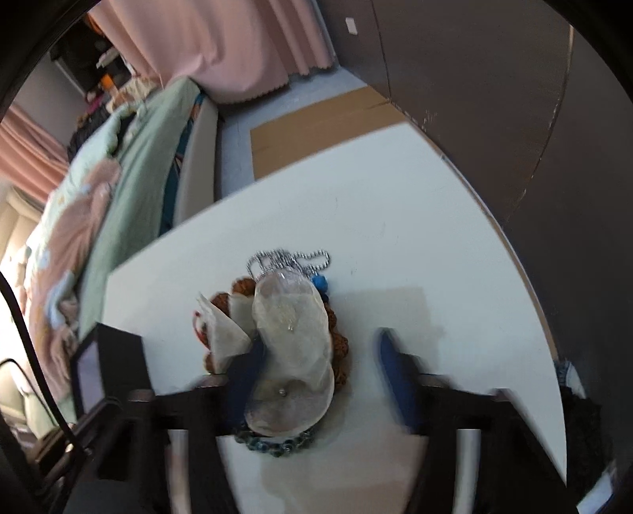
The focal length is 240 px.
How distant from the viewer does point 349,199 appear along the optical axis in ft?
0.599

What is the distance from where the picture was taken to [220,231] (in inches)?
8.47

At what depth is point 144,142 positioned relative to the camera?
486mm

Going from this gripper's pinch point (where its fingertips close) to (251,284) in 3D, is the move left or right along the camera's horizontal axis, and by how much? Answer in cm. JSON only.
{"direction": "left", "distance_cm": 4.1}

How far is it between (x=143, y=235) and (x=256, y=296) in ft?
1.414

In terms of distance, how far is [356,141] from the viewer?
20.5 centimetres

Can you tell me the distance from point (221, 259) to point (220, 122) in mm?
1471

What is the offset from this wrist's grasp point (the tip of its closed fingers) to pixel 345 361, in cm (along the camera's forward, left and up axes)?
(1.2, -1.4, -1.7)

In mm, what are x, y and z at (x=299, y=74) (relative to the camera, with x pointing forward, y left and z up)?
(1194, 136, 1281)

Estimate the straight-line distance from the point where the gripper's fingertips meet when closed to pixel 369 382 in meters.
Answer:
0.040

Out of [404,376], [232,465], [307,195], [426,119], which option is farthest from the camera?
[426,119]

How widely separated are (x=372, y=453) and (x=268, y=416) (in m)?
0.068

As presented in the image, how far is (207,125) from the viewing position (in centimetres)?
93.1

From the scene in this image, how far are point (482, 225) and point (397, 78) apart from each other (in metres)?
0.930

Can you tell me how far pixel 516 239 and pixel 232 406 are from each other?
711mm

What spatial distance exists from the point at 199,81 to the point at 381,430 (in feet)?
5.006

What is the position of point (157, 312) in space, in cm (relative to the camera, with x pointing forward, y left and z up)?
(20.5, 16.5, -4.0)

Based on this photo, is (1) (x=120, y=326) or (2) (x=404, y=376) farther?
(1) (x=120, y=326)

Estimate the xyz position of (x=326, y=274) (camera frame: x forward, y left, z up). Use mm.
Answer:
(166, -5, -1)

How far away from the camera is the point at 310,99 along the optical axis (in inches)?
41.91

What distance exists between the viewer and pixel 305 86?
1156 millimetres

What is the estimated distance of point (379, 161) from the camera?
0.187m

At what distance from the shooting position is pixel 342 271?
0.163m

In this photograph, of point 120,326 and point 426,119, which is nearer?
point 120,326

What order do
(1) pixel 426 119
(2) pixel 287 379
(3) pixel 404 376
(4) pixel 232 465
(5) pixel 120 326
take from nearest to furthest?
(3) pixel 404 376 → (2) pixel 287 379 → (4) pixel 232 465 → (5) pixel 120 326 → (1) pixel 426 119

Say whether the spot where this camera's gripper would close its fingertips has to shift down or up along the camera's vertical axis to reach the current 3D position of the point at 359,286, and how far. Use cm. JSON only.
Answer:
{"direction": "up", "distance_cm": 2.7}

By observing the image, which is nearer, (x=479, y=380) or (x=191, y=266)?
(x=479, y=380)
